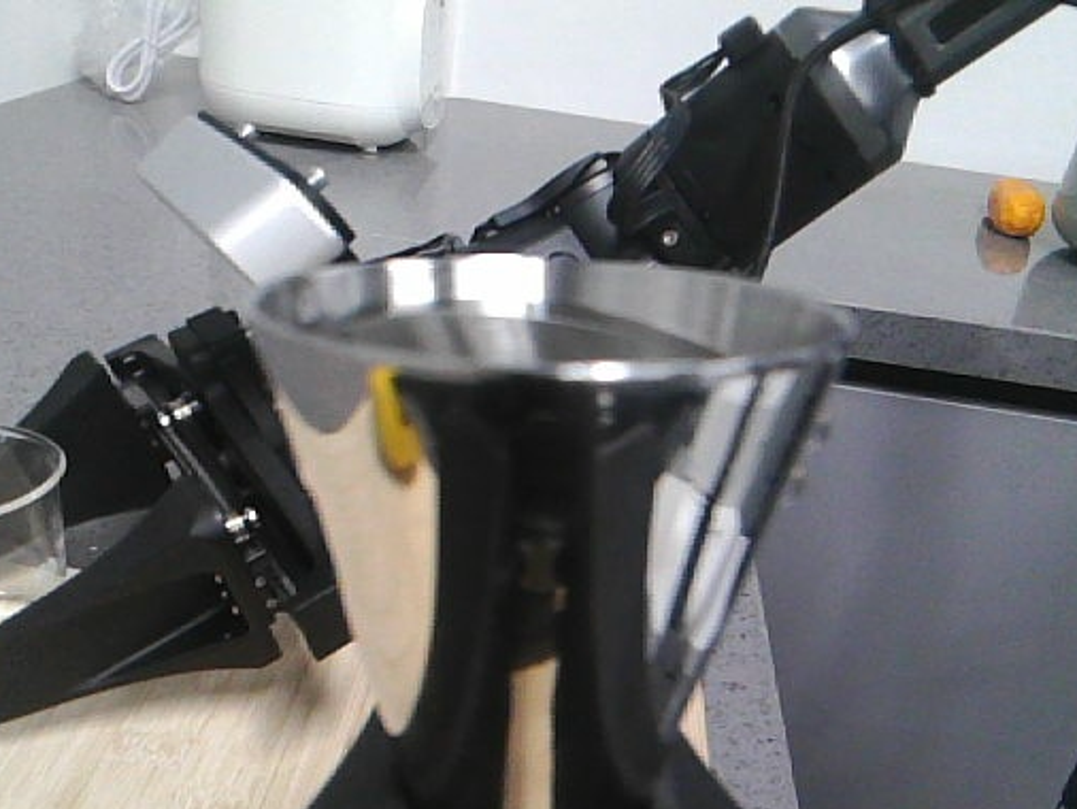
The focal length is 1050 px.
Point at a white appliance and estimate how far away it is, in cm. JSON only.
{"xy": [348, 73], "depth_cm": 89.0}
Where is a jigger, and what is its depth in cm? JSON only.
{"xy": [543, 452], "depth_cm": 6.3}
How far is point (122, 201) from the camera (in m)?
0.741
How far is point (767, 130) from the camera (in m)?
0.313
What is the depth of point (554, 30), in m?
1.201
